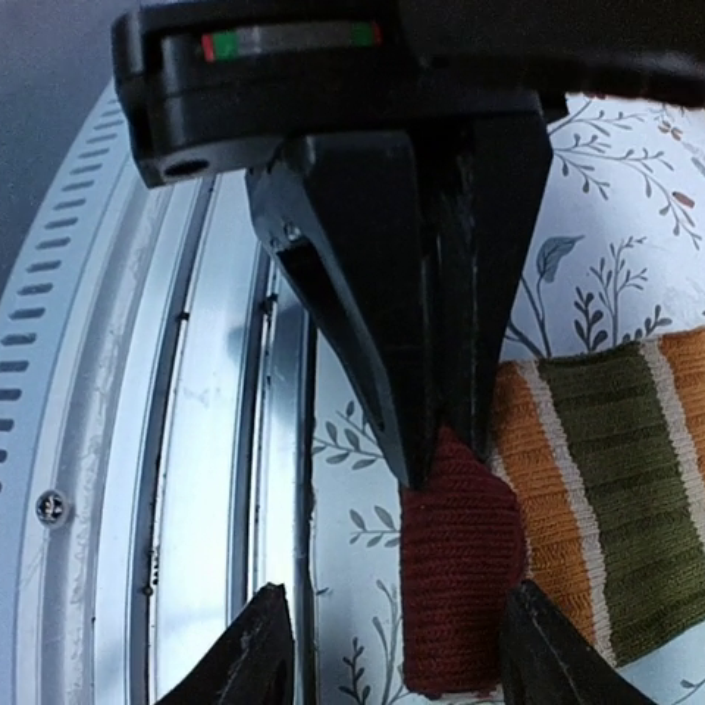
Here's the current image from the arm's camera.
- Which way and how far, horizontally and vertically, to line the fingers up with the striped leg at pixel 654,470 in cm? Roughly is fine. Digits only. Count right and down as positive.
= (7, -1)
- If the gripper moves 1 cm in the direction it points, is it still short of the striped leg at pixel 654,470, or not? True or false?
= True
